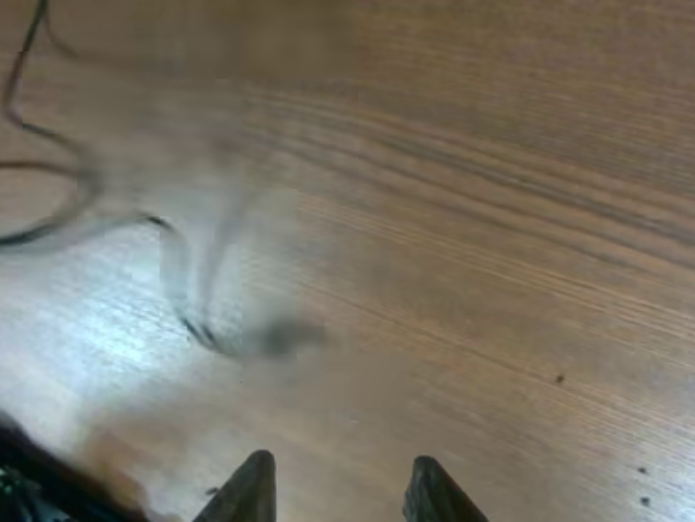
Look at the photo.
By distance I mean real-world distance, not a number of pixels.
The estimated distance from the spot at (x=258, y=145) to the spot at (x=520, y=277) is 16.6 cm.
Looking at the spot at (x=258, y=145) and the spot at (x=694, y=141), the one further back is the spot at (x=258, y=145).
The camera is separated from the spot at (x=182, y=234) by 36.8 cm.
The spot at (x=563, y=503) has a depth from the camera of 28.8 cm.
